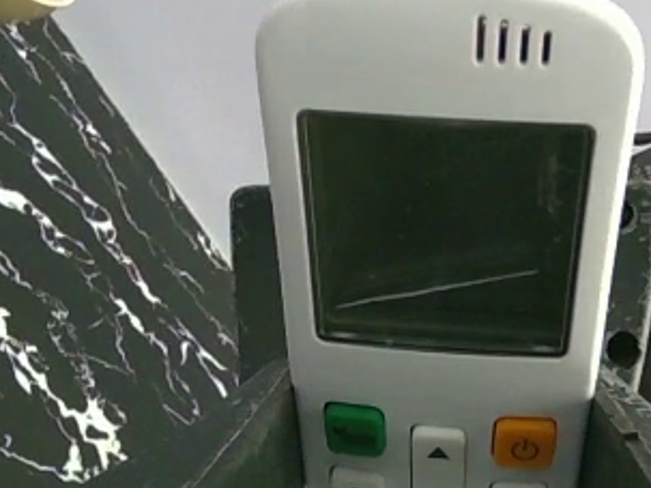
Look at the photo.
Pixel column 140, row 428 appears at a camera distance of 55.6 centimetres.
The estimated depth of pixel column 409, row 87 from the camera is 10.3 centimetres.
Of pixel column 157, row 166 and pixel column 9, row 452, the one sitting further away is pixel column 157, row 166.
The distance between the lens and pixel column 74, row 74 is 69.6 centimetres.
The camera is separated from pixel column 613, row 235 by 10.9 centimetres.
The depth of pixel column 510, row 7 is 9.6 centimetres.
